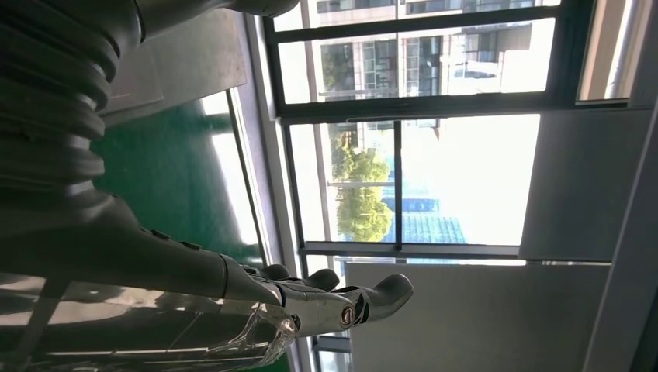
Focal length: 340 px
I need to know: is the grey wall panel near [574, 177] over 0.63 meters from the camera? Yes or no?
yes
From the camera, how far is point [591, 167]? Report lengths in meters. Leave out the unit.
1.47
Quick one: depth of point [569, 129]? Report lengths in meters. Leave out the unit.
1.47
